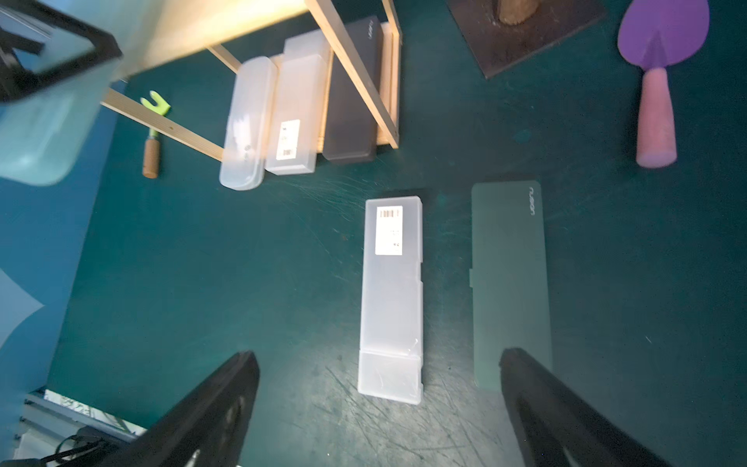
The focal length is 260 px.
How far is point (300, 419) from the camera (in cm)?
33.6
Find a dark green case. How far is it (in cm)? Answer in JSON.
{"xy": [512, 283], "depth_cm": 27.0}
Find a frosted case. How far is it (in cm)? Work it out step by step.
Location: (391, 292)
Edges: (361, 298), (423, 300)
Span in pixels = √((423 − 361)² + (300 − 298)²) = 62 px
Actual span ≈ 7.4 cm
Depth = focal length × actual span / span in pixels = 260 × 7.4 / 62 = 31.0 cm
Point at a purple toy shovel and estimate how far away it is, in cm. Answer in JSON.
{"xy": [658, 81], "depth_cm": 26.1}
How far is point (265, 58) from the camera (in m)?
0.443
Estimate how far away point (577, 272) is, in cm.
26.8
